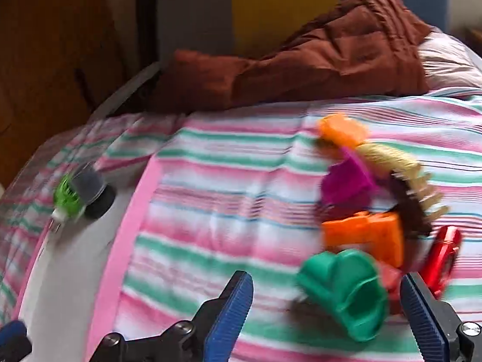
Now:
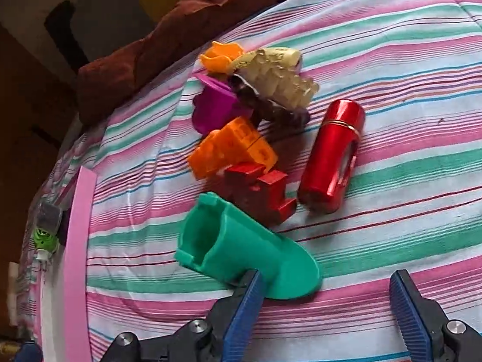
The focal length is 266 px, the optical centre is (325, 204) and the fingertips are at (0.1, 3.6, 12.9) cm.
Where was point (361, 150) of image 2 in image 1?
[459, 267]
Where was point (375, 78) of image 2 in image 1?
[471, 213]
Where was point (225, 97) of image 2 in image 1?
[362, 178]
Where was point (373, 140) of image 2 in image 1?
[467, 261]
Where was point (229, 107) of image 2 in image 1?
[359, 187]
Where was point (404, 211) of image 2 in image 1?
out of view
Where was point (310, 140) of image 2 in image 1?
[423, 248]
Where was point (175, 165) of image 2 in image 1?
[284, 216]
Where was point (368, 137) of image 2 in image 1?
[464, 259]
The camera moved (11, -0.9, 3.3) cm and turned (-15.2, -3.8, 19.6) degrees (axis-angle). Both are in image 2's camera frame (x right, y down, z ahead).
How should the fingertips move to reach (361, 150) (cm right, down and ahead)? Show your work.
Match in image 1: (459, 267)
Lens distortion: too large to triangulate
Depth by eye: about 16.4 cm
Right of the camera = (x - centre x) * depth / focal length = (361 - 325) * 16.4 / 266 = 2.2 cm
Down from the camera = (y - centre y) * depth / focal length = (150 - 204) * 16.4 / 266 = -3.3 cm
From the fingertips = (right, down, depth) - fingertips = (2.2, -3.3, 16.4) - (0.1, 3.6, 12.9) = (2.1, -6.9, 3.5) cm
Between the fingers? no
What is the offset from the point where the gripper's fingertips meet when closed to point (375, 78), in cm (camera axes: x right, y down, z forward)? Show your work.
Match in image 1: (471, 213)
Lens distortion: too large to triangulate
Depth by eye: about 18.4 cm
Right of the camera: about 3.8 cm
Down from the camera: about -9.5 cm
From the fingertips = (right, down, depth) - fingertips = (3.8, -9.5, 18.4) - (0.1, 3.6, 12.9) = (3.7, -13.1, 5.5) cm
Between the fingers? no
